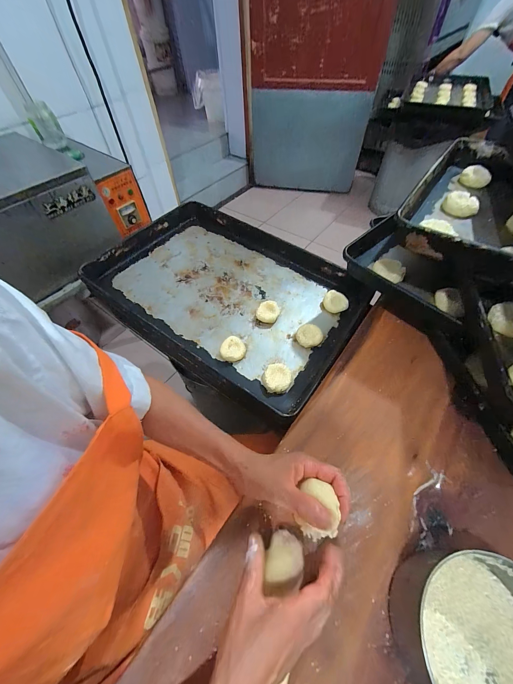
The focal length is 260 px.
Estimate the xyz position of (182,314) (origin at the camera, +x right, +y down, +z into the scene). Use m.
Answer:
(-0.172, -0.064, 0.606)

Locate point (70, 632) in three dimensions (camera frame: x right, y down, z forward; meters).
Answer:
(-0.150, 0.234, 0.210)

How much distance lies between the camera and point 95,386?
26.9cm

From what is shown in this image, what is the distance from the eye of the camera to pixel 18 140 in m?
0.935

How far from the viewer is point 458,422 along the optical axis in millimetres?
396

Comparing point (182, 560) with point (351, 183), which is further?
point (351, 183)

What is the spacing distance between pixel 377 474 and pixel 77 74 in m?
1.680

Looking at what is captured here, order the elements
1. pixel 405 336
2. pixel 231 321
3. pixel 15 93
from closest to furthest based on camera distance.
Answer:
1. pixel 405 336
2. pixel 231 321
3. pixel 15 93

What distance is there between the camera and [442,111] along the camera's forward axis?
1438 mm

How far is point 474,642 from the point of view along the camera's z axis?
0.863 ft

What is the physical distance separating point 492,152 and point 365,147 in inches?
77.71

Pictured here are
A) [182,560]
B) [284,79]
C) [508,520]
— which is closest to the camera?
[508,520]

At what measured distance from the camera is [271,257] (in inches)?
28.28

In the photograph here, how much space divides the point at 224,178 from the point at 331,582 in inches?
102.42

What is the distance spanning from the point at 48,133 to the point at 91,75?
315 mm

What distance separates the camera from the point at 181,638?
271 millimetres

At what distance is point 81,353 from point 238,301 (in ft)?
1.325

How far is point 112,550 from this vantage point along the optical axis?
0.259 meters

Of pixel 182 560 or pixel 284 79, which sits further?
pixel 284 79

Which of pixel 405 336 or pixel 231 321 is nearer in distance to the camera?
pixel 405 336

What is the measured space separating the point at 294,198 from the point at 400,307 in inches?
81.99

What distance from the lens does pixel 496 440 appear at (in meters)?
0.376

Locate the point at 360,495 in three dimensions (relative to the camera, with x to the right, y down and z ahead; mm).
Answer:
(137, 203, 342)
